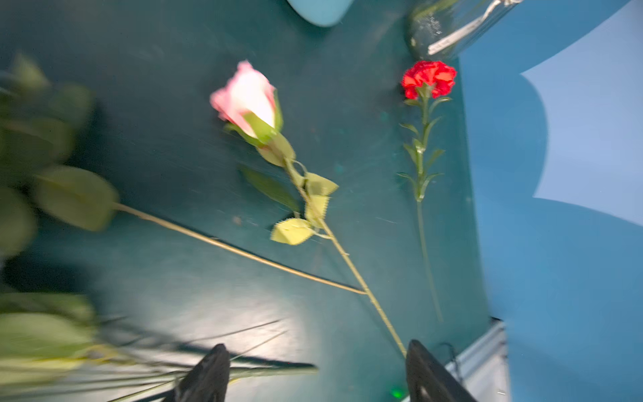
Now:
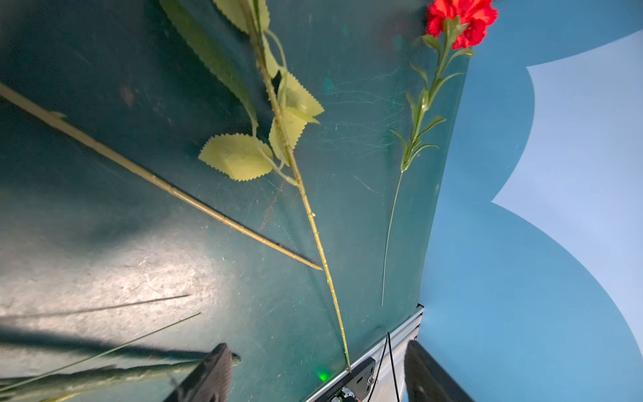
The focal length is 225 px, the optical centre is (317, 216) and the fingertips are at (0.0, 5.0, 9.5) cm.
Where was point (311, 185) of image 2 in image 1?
[342, 234]
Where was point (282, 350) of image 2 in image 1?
[349, 364]
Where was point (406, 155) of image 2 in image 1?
[418, 188]
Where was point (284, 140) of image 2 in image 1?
[315, 214]
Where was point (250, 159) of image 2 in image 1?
[299, 231]
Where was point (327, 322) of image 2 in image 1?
[385, 340]
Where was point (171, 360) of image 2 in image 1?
[276, 366]
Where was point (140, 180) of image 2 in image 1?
[245, 258]
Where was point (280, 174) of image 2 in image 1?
[317, 235]
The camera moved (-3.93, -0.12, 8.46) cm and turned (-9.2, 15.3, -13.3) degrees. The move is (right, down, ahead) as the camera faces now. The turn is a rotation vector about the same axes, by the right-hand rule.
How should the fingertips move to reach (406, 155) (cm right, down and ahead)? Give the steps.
Match in image 1: (418, 188)
Lens distortion: small
With the camera's turn undone = (418, 188) rotated by (9.2, -15.3, 13.3) degrees = (362, 171)
Shift in x = 362 - 406 = -44 px
Pixels from centre = 362 - 317 = 45 px
Depth = (focal length × move right - pixels from centre × move ahead) / shift = (225 × (-3.93) - 45 × 8.46) / (-44) = (-884.25 - 380.7) / (-44) = -1264.95 / (-44) = 28.7 cm
Right of the camera ≈ 11.3 cm
Down from the camera ≈ -7.3 cm
From the fingertips = (right, down, depth) - fingertips = (11.3, -7.3, 28.7) - (0.0, 5.0, 9.5) = (11.3, -12.3, 19.2) cm
Between the fingers? no
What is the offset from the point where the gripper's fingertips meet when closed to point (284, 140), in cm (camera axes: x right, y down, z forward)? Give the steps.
Match in image 1: (315, 214)
Lens distortion: small, but non-square pixels can throw off triangulation
Depth by eye ≈ 15.6 cm
Right of the camera ≈ -2.3 cm
Down from the camera ≈ -5.0 cm
From the fingertips = (right, down, depth) - fingertips = (-2.3, -5.0, 15.6) - (0.0, 5.0, 9.5) = (-2.3, -10.0, 6.1) cm
Between the fingers? no
